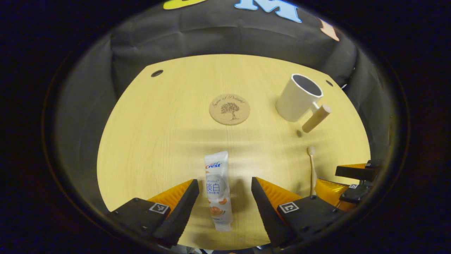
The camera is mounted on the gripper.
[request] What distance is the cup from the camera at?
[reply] The cup lies at roughly 6.7 inches from the camera.
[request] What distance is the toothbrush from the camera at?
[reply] The toothbrush lies at roughly 8.1 inches from the camera.
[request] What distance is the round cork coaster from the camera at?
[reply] The round cork coaster lies at roughly 10.6 inches from the camera.
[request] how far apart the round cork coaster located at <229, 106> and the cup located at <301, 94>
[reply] Measured in 3D, the distance from the round cork coaster located at <229, 106> to the cup located at <301, 94> is 6.6 inches.
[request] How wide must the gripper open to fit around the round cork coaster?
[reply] The round cork coaster measures 3.8 inches across.
